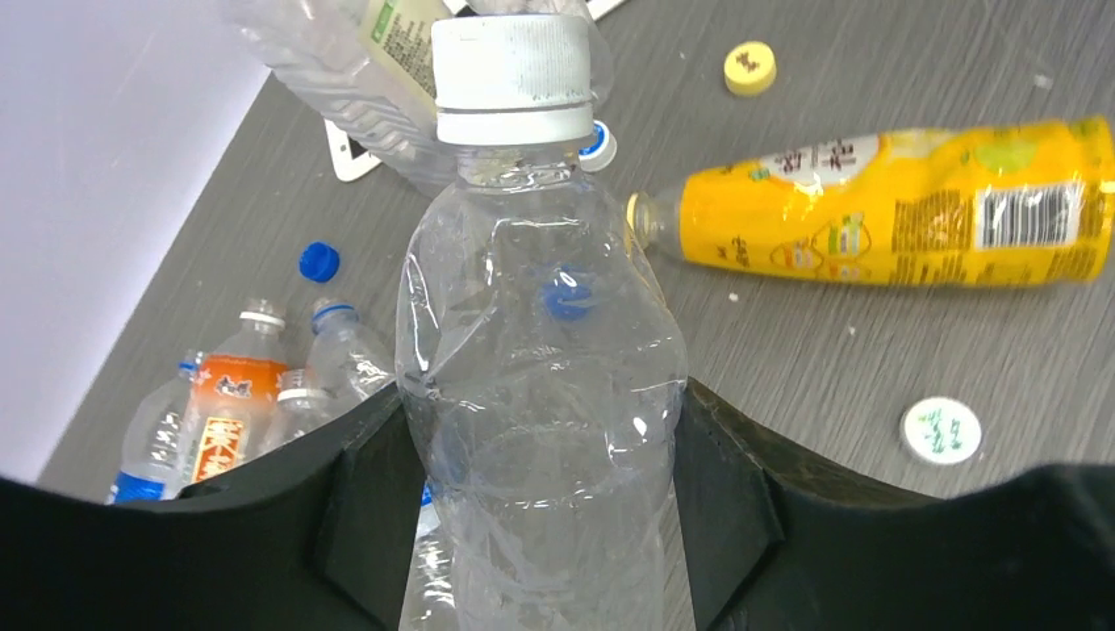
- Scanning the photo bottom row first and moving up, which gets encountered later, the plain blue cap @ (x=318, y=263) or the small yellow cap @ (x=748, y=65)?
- The small yellow cap
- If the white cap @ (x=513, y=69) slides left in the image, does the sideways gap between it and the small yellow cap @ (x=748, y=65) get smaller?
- No
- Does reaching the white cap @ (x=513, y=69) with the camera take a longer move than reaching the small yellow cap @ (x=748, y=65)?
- No
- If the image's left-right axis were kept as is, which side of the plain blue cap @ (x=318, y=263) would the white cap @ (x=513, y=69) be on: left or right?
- Right
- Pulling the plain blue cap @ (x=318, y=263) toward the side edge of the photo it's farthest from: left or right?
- Right
